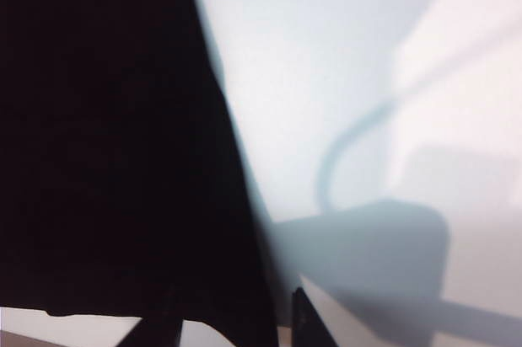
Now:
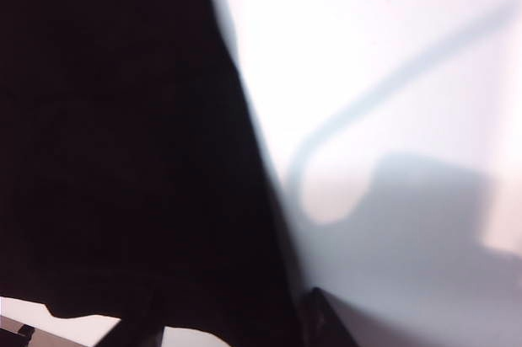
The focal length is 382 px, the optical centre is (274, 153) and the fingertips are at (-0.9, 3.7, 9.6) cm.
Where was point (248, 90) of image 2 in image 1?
[234, 116]
